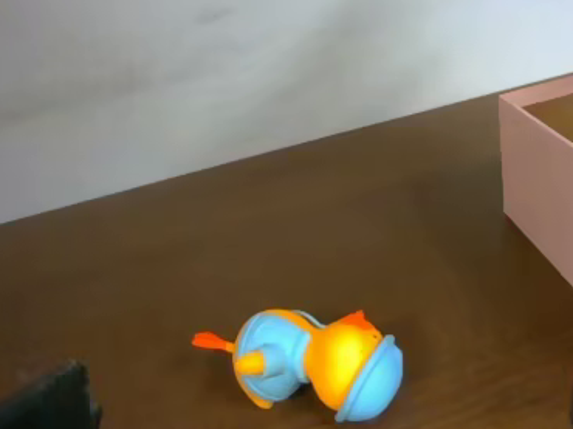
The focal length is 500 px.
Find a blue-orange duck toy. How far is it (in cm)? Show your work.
Location: (291, 352)
Edge pixels: (234, 364), (401, 368)
Apparent size = sqrt((401 - 234)^2 + (368 - 364)^2) = 167 px
Physical size: about 9.3 cm
Depth = focal length * physical size / apparent size = 500 * 9.3 / 167 = 27.8 cm
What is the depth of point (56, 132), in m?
0.587
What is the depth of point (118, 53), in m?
0.554
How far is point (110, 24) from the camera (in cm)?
53.9
